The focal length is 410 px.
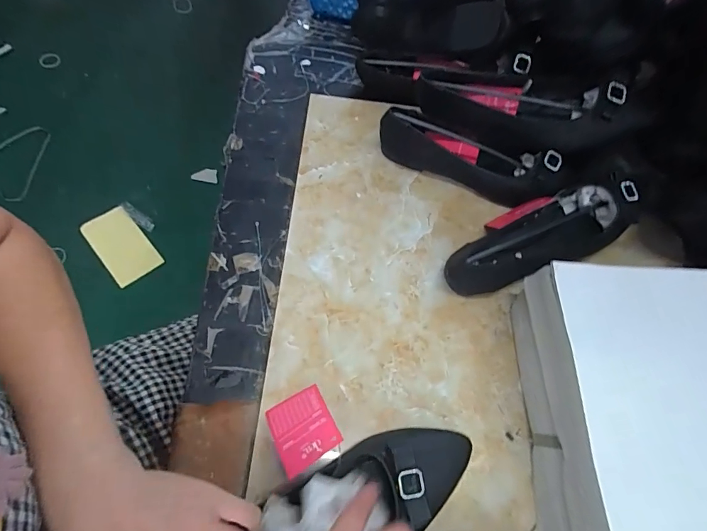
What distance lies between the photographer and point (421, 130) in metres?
0.505

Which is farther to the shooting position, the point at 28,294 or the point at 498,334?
the point at 498,334

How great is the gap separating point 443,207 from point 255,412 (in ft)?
1.063

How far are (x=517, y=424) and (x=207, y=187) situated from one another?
1.245 metres

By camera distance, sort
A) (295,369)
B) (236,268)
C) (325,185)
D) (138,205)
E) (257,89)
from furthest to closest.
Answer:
(138,205)
(257,89)
(325,185)
(236,268)
(295,369)

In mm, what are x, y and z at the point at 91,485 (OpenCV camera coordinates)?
(-166, 140, 261)

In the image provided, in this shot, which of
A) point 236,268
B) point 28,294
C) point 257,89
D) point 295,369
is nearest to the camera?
point 28,294

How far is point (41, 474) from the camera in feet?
0.848

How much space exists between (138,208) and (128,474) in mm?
1228

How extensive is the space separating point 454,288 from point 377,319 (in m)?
0.092

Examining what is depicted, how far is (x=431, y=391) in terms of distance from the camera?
416 mm

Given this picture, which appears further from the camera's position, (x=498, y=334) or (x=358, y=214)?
(x=358, y=214)

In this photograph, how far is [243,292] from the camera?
1.502 feet

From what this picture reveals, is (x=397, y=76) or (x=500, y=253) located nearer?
(x=500, y=253)

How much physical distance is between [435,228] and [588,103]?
229mm

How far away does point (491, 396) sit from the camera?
16.56 inches

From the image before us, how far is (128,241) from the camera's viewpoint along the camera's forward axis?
124.8cm

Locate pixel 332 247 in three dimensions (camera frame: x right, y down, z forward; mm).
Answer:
(-24, -21, 479)

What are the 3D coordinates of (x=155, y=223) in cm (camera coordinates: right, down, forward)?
(-64.7, -13.8, 134.6)

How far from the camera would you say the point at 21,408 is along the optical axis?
0.282 metres

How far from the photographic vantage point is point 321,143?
0.550 meters

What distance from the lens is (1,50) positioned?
1.477 meters

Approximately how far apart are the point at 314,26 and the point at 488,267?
0.513 metres
